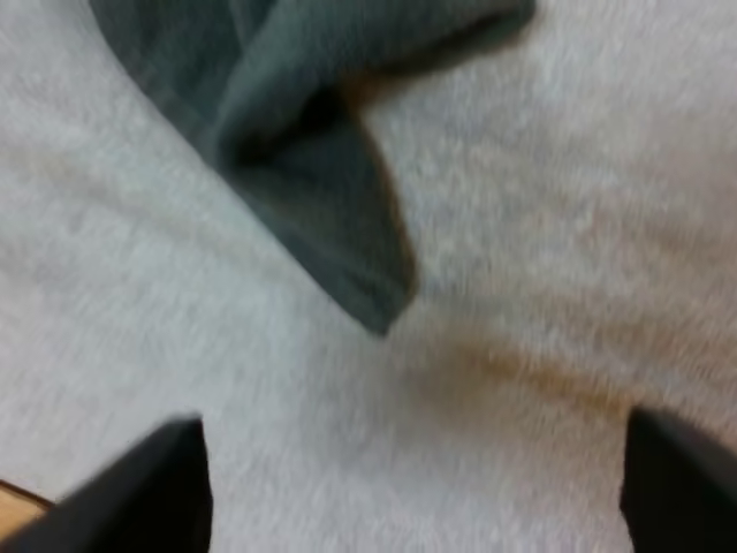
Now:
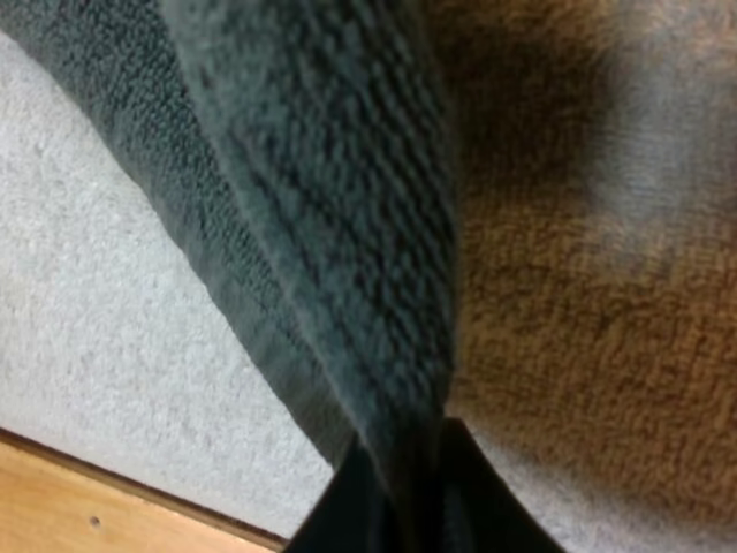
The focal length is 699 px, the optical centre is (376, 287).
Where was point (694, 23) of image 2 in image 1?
[523, 333]
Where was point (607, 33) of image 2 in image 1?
[486, 329]
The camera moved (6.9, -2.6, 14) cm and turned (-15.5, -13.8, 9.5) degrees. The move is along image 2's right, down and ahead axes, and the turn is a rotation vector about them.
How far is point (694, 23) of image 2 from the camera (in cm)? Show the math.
Match in image 1: (523, 333)
Lens distortion: small
Without the rotation = (523, 333) rotated by (15.5, 13.8, -9.5) degrees = (708, 94)
Shift in y = 94 - 23 = 71 px
Pixels from centre = 94 - 287 = -193 px
Depth = (focal length · move down - pixels from centre · move ahead) / shift = (699 · (-2.6) - (-193) · 14) / 71 = (-1817.4 - (-2702)) / 71 = 884.6 / 71 = 12.5 cm
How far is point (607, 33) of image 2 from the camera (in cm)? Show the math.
Match in image 1: (486, 329)
Lens distortion: small
Without the rotation = (486, 329) rotated by (15.5, 13.8, -9.5) degrees = (664, 98)
Shift in y = 98 - 33 = 65 px
Pixels from centre = 98 - 287 = -189 px
Depth = (focal length · move down - pixels from centre · move ahead) / shift = (699 · (-2.6) - (-189) · 14) / 65 = (-1817.4 - (-2646)) / 65 = 828.6 / 65 = 12.7 cm
